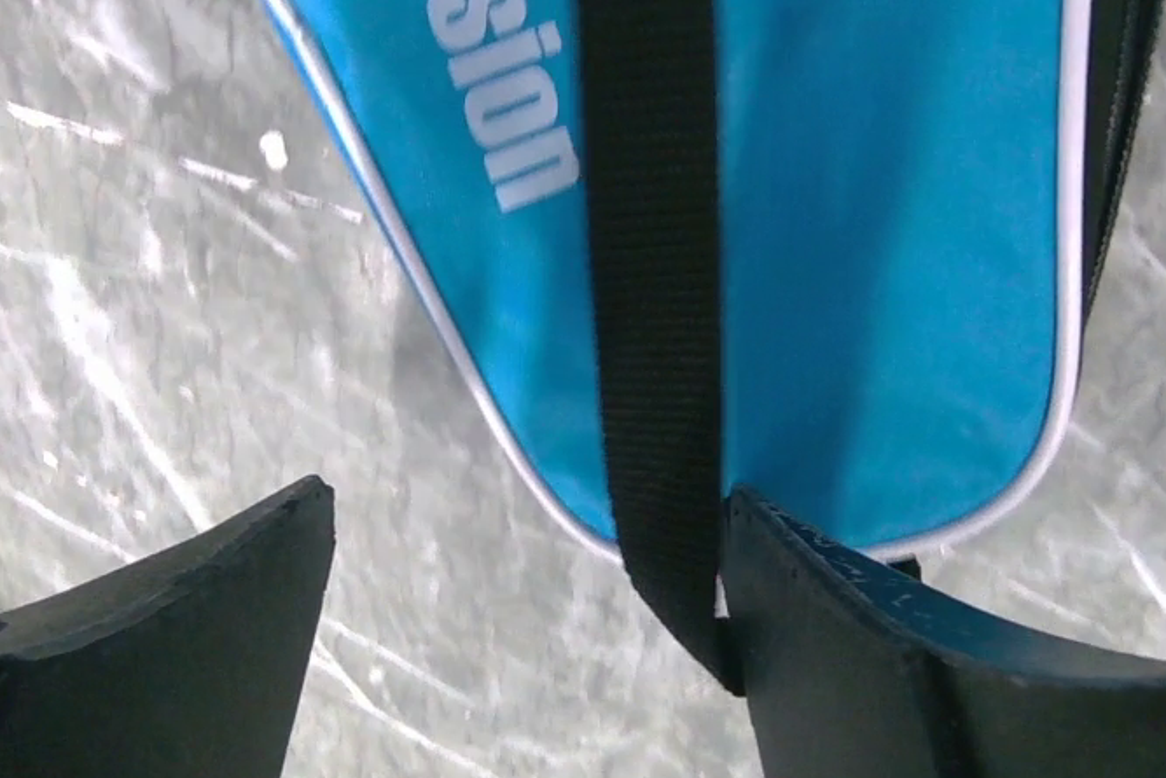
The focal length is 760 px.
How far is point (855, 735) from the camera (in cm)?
8.2
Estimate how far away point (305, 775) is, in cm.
27.5
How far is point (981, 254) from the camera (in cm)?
11.3
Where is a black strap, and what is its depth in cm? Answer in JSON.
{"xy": [644, 14], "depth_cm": 10.9}
